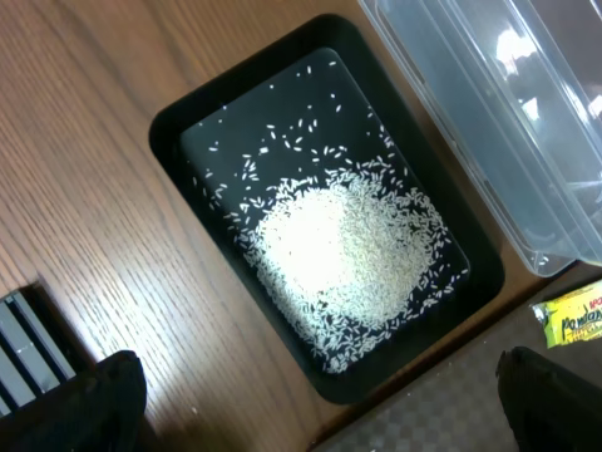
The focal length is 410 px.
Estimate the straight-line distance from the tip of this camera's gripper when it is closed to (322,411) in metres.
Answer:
0.29

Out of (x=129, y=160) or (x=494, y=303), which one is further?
(x=494, y=303)

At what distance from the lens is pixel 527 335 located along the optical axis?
37.0 centimetres

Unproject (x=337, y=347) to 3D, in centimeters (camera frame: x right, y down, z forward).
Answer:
(3.3, 10.6, 35.5)

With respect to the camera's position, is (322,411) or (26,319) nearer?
(26,319)

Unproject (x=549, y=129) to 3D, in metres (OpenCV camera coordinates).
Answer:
(0.236, -0.091, 0.373)

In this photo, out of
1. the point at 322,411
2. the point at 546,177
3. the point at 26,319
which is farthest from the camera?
the point at 322,411

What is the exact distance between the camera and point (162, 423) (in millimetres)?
343

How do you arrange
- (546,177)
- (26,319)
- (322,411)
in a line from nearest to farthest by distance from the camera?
1. (546,177)
2. (26,319)
3. (322,411)

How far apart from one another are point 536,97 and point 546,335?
22.4cm

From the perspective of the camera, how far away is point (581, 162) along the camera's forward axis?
376 mm

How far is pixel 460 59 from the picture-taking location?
29.3 cm

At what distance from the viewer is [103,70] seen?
336 mm

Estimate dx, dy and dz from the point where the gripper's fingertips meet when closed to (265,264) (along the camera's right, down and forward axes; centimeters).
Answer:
(-3.3, -0.1, 25.3)

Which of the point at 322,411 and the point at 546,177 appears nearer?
the point at 546,177

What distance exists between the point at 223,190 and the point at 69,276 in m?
0.14

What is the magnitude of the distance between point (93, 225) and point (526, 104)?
397 mm

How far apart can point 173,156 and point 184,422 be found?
222mm

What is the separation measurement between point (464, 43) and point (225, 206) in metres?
0.22

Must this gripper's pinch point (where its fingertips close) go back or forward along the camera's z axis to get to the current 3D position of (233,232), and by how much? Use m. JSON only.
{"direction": "forward", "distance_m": 0.251}

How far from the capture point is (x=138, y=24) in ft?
1.11

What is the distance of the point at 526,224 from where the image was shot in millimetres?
347

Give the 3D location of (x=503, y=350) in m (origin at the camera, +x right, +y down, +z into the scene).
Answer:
(0.189, 0.116, 0.369)

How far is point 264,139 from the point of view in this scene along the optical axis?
347 millimetres

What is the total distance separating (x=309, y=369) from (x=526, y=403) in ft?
0.93

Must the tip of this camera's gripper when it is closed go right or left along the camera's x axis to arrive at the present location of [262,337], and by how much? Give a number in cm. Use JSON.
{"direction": "left", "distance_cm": 3.6}

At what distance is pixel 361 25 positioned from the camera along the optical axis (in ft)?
1.16
